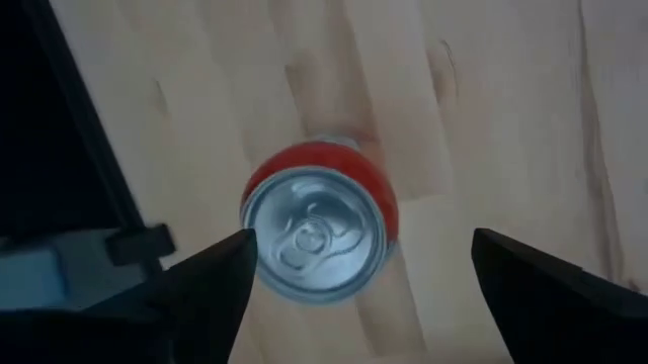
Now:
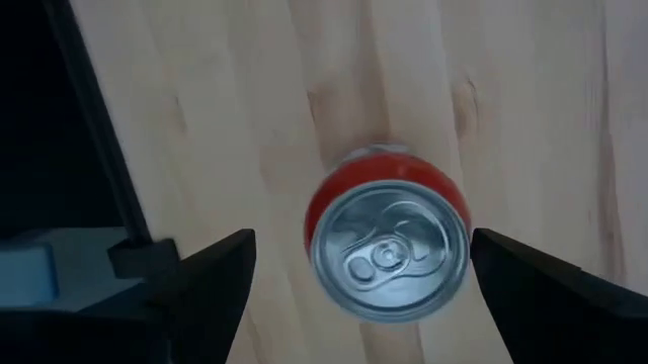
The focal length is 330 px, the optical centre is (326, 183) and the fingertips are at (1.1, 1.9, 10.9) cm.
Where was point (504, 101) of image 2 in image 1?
[482, 61]
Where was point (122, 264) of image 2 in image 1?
[118, 252]
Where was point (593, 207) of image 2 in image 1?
[580, 165]
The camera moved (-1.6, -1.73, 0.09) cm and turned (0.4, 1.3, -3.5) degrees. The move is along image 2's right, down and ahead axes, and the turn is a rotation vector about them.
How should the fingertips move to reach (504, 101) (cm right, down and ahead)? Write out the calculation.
Match in image 1: (482, 61)
Lens distortion: small
Without the rotation = (482, 61) rotated by (-0.4, -1.3, 3.5) degrees = (480, 74)
Shift in y = 74 - 101 = -27 px
Pixels from centre = 74 - 183 = -109 px
Depth = (focal length · move down - pixels from centre · move ahead) / shift = (330 · (-1.73) - (-109) · 0.09) / (-27) = (-570.9 - (-9.81)) / (-27) = -561.09 / (-27) = 20.8 cm
Right of the camera ≈ 11.4 cm
Down from the camera ≈ -5.2 cm
Offset = (right, down, depth) - fingertips = (11.4, -5.2, 20.8) - (1.1, 1.9, 10.9) = (10.3, -7.1, 9.9) cm
Would closing now pinch that exact spot? no
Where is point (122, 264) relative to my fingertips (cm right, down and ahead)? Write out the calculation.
Match in image 1: (118, 252)
Lens distortion: small
Without the rotation = (118, 252) rotated by (-0.4, -1.3, 3.5) degrees = (103, 242)
Shift in y = 242 - 264 = -22 px
Pixels from centre = 242 - 183 = 59 px
Depth = (focal length · move down - pixels from centre · move ahead) / shift = (330 · (-1.73) - 59 · 0.09) / (-22) = (-570.9 - 5.31) / (-22) = -576.21 / (-22) = 26.2 cm
Right of the camera ≈ -16.4 cm
Down from the camera ≈ 6.5 cm
Offset = (right, down, depth) - fingertips = (-16.4, 6.5, 26.2) - (1.1, 1.9, 10.9) = (-17.5, 4.6, 15.3) cm
Would closing now pinch that exact spot? no
